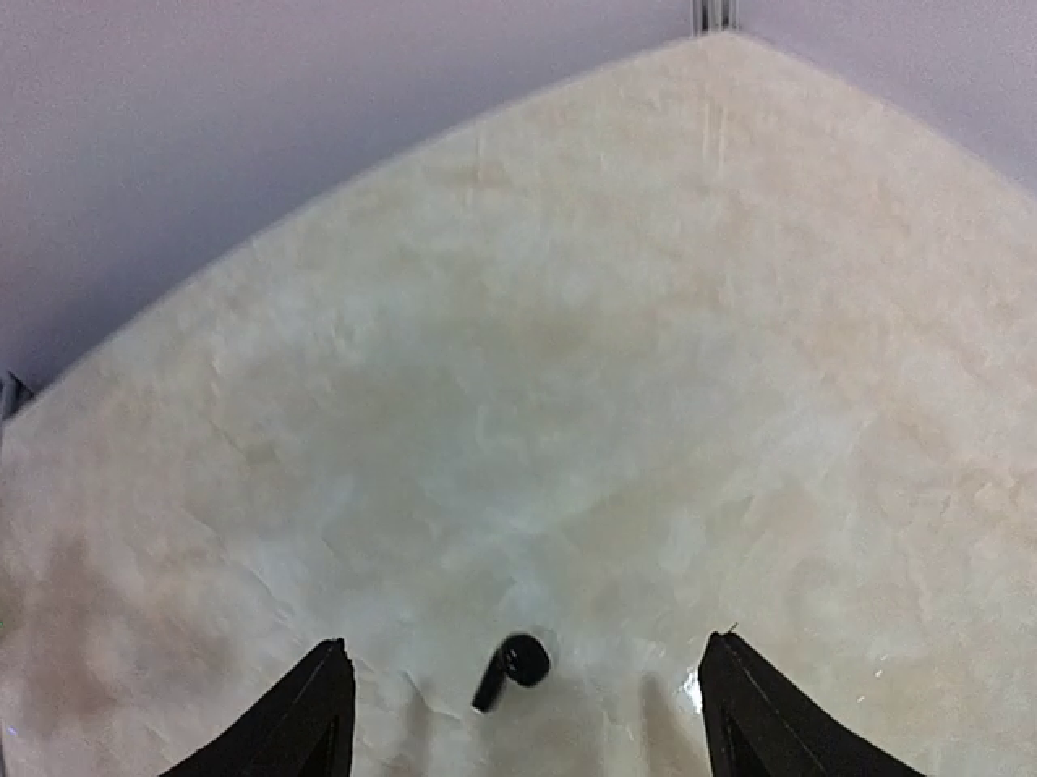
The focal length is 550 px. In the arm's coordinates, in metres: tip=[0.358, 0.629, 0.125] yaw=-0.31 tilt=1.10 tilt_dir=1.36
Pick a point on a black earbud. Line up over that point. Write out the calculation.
Black earbud: at (520, 659)
Going straight down, the gripper lands at: (577, 705)
Offset right in the picture ≈ -0.016 m
Offset up in the picture ≈ 0.015 m
Picture right, in the arm's axes = (cos(yaw), sin(yaw)) = (cos(-0.31), sin(-0.31)) = (0.952, -0.305)
Picture up, in the arm's axes = (-sin(yaw), cos(yaw)) = (0.305, 0.952)
Move = offset right × picture right + offset up × picture up = -0.016 × (0.952, -0.305) + 0.015 × (0.305, 0.952) = (-0.011, 0.019) m
Target = tip + move = (0.358, 0.629) + (-0.011, 0.019) = (0.347, 0.648) m
Length of the move = √((-0.011)² + 0.019²) = 0.022 m
Lined up before moving (within 0.02 m)? 0.022 ≥ 0.02, so no
